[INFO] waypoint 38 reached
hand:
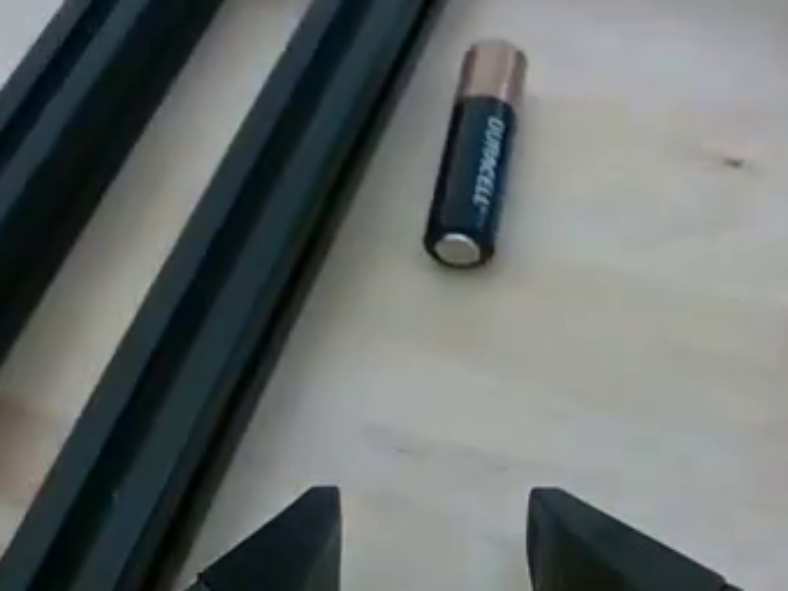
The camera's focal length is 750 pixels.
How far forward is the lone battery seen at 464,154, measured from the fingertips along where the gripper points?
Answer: around 61 millimeters
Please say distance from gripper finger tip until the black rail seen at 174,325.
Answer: around 61 millimeters
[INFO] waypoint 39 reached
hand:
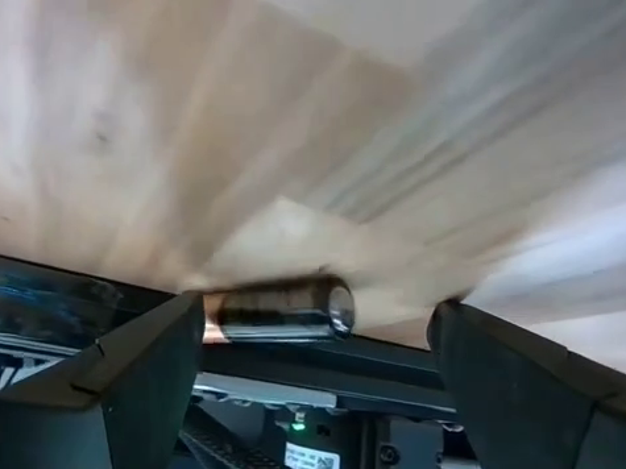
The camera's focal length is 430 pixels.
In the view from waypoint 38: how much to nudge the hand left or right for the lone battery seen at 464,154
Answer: 9 millimeters right
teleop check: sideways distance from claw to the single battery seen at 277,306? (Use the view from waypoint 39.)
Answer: 11 millimeters left
